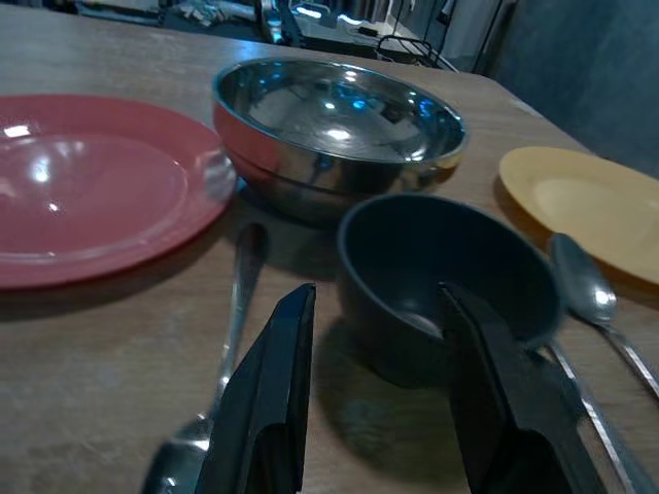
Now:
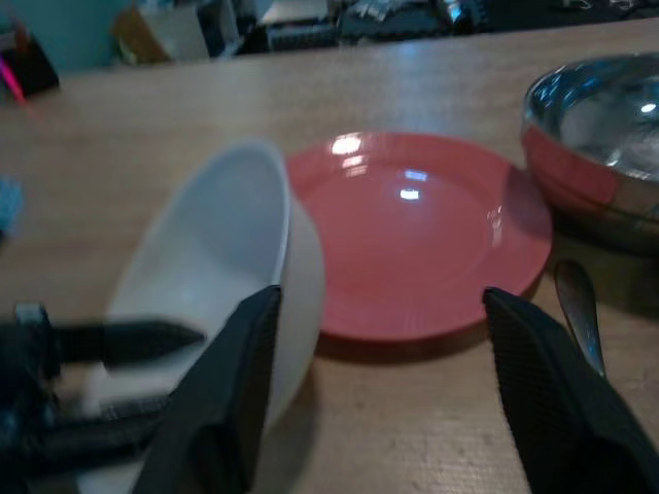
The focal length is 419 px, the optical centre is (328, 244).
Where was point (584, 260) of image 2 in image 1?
[270, 227]
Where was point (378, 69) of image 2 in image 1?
[153, 52]
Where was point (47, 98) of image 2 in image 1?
out of view
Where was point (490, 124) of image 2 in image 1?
hidden
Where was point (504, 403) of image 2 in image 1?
on the gripper
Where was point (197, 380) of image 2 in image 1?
on the gripper
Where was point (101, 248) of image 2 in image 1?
out of view
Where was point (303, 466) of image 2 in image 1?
out of view
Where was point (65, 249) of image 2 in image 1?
out of view
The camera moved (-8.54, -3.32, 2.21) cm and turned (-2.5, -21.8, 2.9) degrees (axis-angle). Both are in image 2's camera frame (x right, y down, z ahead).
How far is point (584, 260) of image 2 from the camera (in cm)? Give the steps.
In image 1: (270, 227)
Lens distortion: small
Corrected for the turn = (270, 227) rotated by (2.5, 21.8, -2.9) degrees = (431, 207)
Disparity in x = 431 − 584 = -153 px
Pixels from centre = 431 − 328 = 103 px
Depth = (focal length × move right − pixels from centre × move ahead) / disparity = (419 × (-8.54) − 103 × 2.21) / (-153) = (-3578.26 − 227.63) / (-153) = -3805.89 / (-153) = 24.9 cm
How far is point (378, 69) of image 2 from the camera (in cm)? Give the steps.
In image 1: (153, 52)
Lens distortion: small
Corrected for the turn = (153, 52) rotated by (2.5, 21.8, -2.9) degrees = (311, 51)
Disparity in x = 311 − 378 = -67 px
Pixels from centre = 311 − 328 = -17 px
Depth = (focal length × move right − pixels from centre × move ahead) / disparity = (419 × (-8.54) − (-17) × 2.21) / (-67) = (-3578.26 − (-37.57)) / (-67) = -3540.69 / (-67) = 52.8 cm
